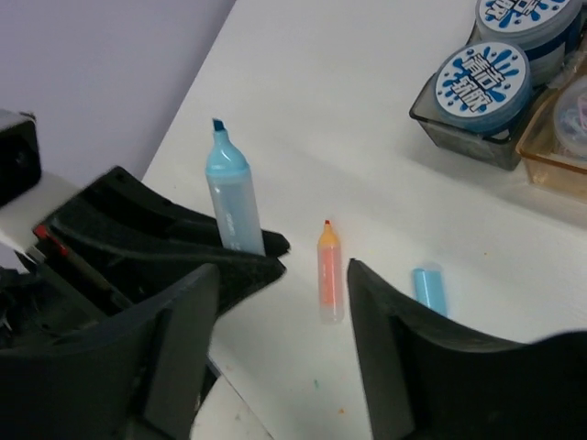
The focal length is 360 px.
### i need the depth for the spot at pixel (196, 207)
522 mm.

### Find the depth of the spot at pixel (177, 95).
633 mm.

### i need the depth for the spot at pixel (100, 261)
191 mm.

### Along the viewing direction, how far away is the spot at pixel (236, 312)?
427 mm.

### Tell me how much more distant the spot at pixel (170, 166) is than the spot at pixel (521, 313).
326 mm.

